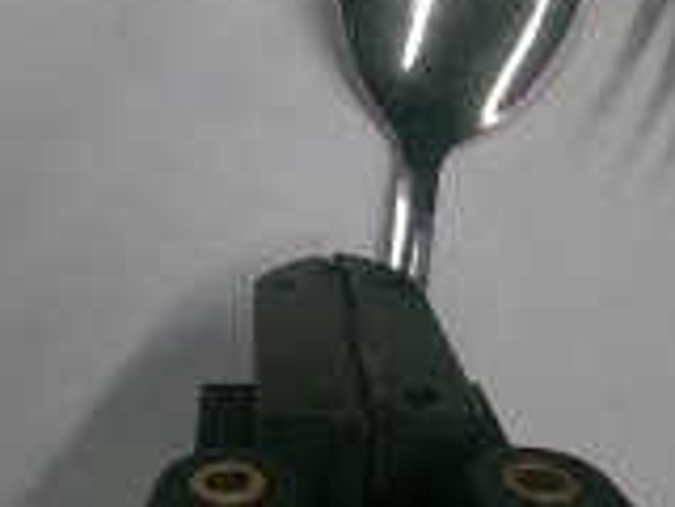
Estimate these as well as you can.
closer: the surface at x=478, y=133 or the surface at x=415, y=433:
the surface at x=415, y=433
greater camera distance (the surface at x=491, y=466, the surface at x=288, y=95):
the surface at x=288, y=95
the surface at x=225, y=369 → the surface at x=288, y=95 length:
4 centimeters
